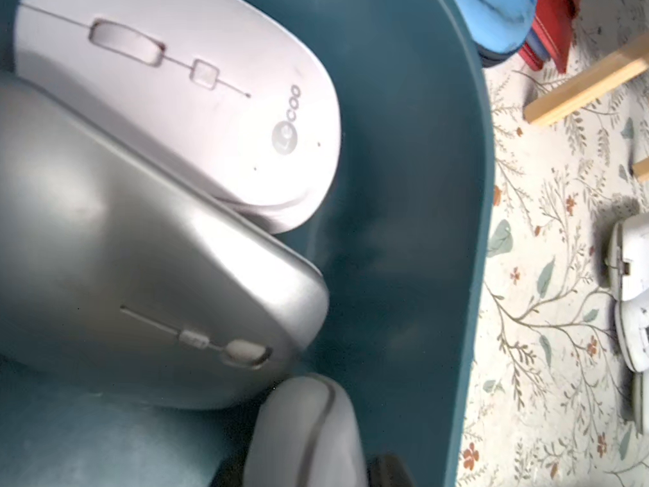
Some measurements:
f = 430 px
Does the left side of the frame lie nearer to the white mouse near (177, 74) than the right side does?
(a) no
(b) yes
b

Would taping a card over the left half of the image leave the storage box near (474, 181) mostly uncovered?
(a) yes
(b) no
a

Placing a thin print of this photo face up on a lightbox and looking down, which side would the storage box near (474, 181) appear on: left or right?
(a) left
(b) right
b

